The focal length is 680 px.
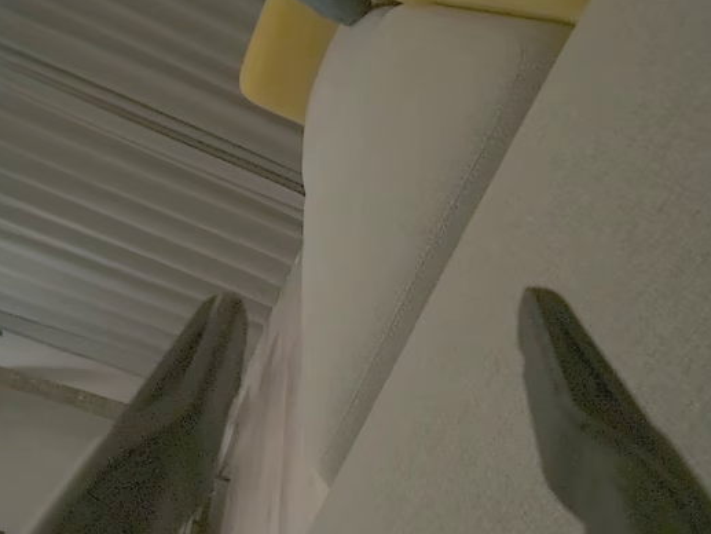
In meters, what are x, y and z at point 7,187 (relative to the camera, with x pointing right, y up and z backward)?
(-1.962, 0.448, -3.853)

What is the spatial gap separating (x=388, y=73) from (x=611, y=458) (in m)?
1.118

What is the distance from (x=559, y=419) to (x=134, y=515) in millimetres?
49

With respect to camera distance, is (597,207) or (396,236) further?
(396,236)

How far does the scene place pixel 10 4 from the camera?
3513 millimetres

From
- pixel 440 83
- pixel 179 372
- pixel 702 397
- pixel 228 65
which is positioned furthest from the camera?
pixel 228 65

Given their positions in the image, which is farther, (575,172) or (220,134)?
(220,134)

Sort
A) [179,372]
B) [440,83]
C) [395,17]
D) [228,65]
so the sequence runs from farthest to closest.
[228,65] → [395,17] → [440,83] → [179,372]

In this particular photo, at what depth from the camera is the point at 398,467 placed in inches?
15.75

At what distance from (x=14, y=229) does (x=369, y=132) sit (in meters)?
3.529

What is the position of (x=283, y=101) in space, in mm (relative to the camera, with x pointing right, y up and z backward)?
(-307, 713, -2912)

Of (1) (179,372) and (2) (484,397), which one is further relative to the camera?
(2) (484,397)

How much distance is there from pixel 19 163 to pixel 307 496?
2.814m

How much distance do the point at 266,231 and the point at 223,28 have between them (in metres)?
1.145

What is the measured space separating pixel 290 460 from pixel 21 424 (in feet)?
6.398

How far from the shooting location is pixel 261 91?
2.886 m

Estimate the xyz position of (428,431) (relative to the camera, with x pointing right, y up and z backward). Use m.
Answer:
(0.041, -0.092, -0.379)

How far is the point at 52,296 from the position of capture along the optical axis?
4110 mm

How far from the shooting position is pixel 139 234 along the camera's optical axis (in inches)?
156.59

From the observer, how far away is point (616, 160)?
296mm

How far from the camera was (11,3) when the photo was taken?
351.4cm

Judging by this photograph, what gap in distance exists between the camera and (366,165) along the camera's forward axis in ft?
3.021

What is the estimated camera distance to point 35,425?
11.752 ft
